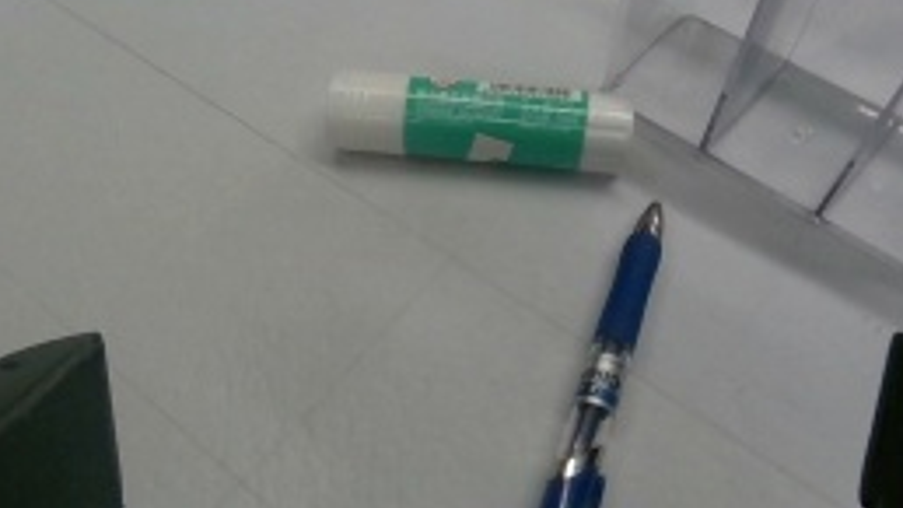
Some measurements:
- At a 1 centimetre opening, is the green-labelled glue stick at 481,120 too wide for the gripper fingers?
- Yes.
- To be placed on the green-labelled glue stick at 481,120, does the blue ballpoint pen at 579,478 have to go down or up in the frame?
- Up.
